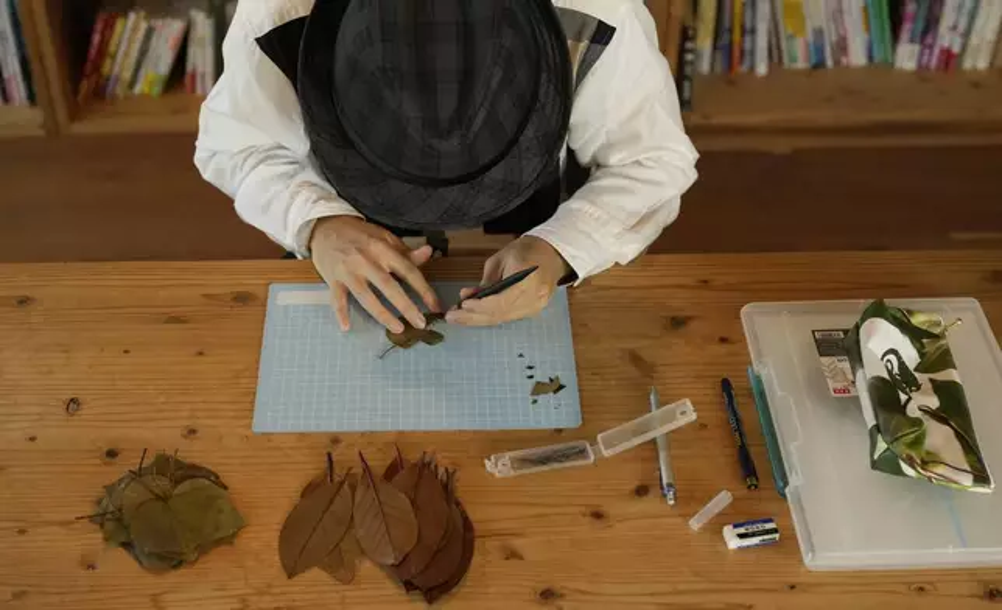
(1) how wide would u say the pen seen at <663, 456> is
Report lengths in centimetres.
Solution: 1.1cm
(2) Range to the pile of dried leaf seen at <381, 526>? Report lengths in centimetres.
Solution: 128.4cm
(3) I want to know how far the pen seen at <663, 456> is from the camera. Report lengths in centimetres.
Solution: 134.4cm
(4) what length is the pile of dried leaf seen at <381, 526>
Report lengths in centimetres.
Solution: 16.3cm
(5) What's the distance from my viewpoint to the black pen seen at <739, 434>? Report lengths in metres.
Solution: 1.365m
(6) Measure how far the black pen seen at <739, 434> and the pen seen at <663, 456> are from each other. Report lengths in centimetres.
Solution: 7.8cm
